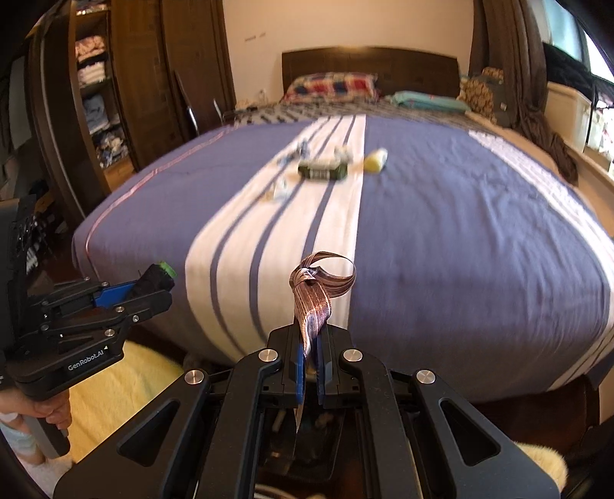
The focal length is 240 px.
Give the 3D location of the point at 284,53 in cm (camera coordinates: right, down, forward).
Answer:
(-18.1, -168.7, 146.4)

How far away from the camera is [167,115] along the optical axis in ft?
4.117

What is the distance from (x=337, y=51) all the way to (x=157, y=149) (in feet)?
5.123

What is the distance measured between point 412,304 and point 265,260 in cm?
15.2

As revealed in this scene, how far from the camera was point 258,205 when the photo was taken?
32.8cm

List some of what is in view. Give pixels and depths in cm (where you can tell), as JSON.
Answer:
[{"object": "wardrobe", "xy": [127, 88]}, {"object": "knotted brown ribbon", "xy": [315, 296], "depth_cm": 11.3}]

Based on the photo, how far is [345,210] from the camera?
281mm

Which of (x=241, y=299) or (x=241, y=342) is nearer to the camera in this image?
(x=241, y=299)

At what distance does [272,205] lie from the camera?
320mm

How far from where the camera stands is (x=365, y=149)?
480 mm

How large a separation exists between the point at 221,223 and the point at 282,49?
82.02 inches

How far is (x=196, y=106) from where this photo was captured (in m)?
1.404

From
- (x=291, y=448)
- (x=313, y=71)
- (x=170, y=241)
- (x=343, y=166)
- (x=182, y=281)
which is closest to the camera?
(x=182, y=281)

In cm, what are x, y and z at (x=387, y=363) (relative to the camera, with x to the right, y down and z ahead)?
(8.3, 11.3, 21.3)

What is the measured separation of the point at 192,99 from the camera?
1341mm

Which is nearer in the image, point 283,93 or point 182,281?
point 182,281

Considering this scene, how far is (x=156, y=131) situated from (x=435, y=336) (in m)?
1.781

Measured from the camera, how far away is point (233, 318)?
25.6 cm
